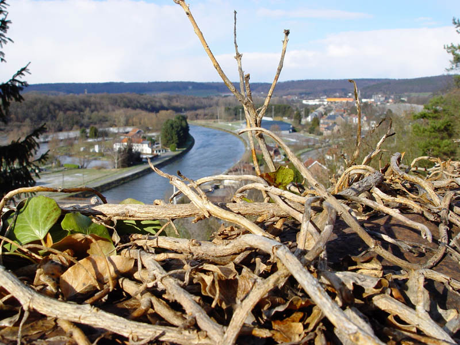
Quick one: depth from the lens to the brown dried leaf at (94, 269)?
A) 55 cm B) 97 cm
A)

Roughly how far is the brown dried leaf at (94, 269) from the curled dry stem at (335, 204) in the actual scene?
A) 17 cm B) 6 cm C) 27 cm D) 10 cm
C)

